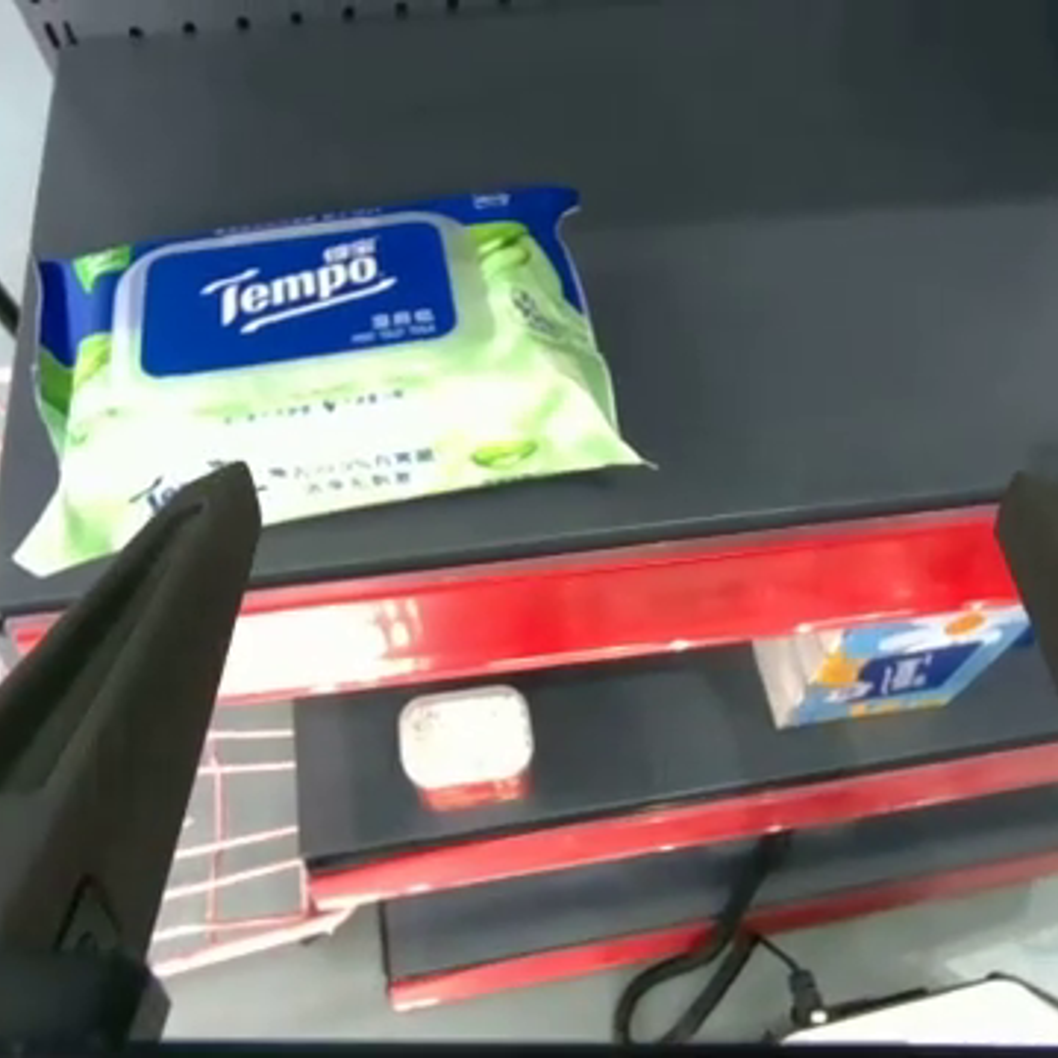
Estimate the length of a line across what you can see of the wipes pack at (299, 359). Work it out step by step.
Real size ≈ 10.1 cm
Opposite edges: (274, 223), (328, 512)
Size in pixels = √((328 − 274)² + (512 − 223)²) = 294 px
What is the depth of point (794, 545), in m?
0.332
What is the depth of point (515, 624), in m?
0.332
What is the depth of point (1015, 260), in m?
0.396
